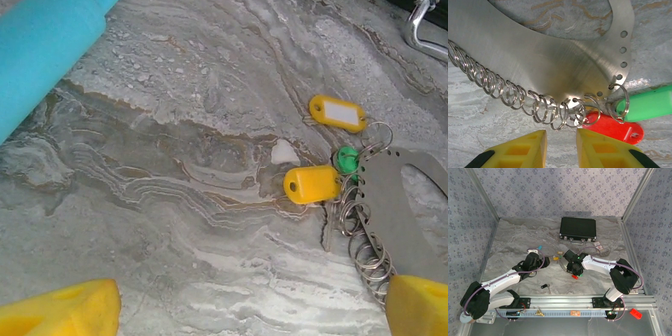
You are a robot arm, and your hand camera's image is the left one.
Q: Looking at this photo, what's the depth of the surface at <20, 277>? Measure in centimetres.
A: 14.6 centimetres
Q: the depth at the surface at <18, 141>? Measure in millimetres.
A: 160 millimetres
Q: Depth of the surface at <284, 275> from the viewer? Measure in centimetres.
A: 19.1 centimetres
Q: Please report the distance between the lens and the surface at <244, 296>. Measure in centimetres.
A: 17.9 centimetres
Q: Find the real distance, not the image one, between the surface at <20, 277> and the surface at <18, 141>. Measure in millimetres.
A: 61 millimetres
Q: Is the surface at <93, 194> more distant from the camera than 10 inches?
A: No
